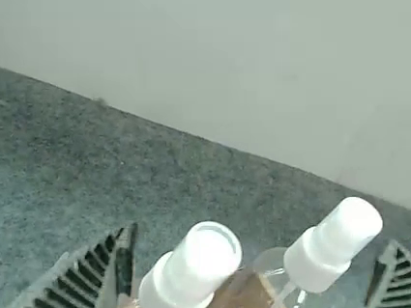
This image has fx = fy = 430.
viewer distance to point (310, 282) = 18.7 cm
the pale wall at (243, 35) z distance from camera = 33.7 cm
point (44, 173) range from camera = 31.1 cm
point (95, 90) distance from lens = 37.9 cm
